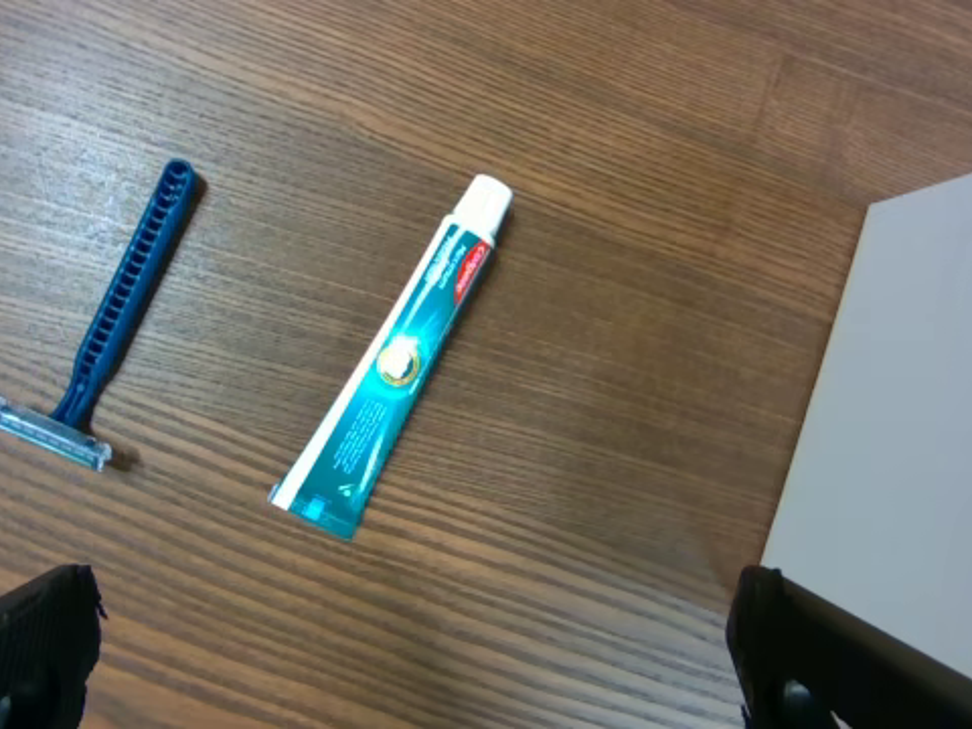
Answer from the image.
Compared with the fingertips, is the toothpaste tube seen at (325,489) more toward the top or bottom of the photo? Top.
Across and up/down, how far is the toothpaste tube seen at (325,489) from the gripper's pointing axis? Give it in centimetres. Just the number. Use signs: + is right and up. -3.4, -7.6
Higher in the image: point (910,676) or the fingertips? The fingertips.
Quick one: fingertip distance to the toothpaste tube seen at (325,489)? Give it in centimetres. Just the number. 15.3
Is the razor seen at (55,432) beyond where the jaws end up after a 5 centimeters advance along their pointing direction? Yes.
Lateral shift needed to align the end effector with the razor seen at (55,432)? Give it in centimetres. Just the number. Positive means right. -12.3
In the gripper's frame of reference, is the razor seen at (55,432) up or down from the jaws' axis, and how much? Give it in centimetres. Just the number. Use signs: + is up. -4.6
